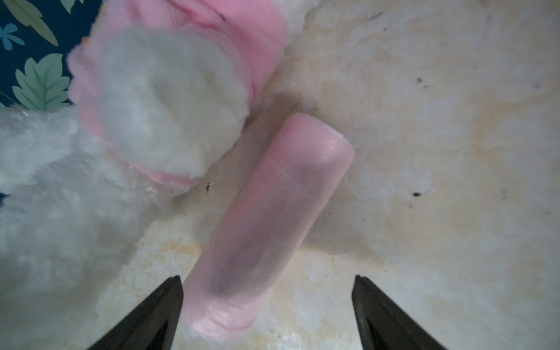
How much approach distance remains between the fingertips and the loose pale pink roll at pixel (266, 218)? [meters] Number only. 0.034
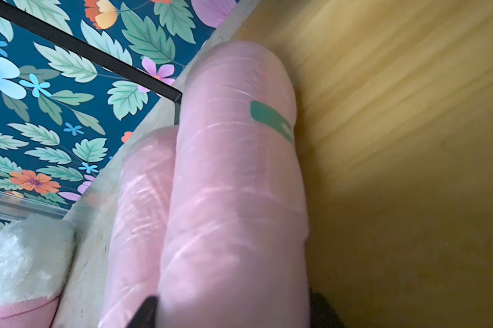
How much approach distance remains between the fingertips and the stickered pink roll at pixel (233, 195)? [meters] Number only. 0.014
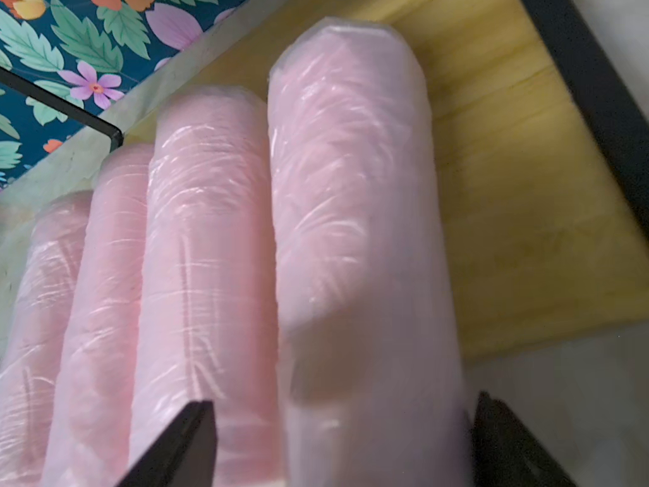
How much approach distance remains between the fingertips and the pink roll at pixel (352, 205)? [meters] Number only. 0.024
